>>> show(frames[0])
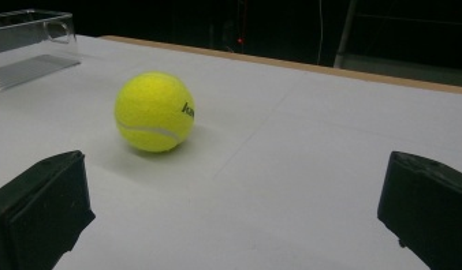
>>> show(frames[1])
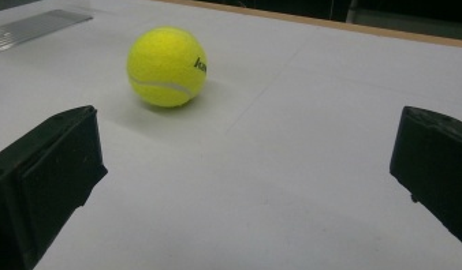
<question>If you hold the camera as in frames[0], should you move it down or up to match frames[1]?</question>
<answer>down</answer>
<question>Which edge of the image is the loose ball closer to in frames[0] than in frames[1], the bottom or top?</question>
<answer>bottom</answer>
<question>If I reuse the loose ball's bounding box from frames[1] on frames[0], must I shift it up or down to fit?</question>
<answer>down</answer>
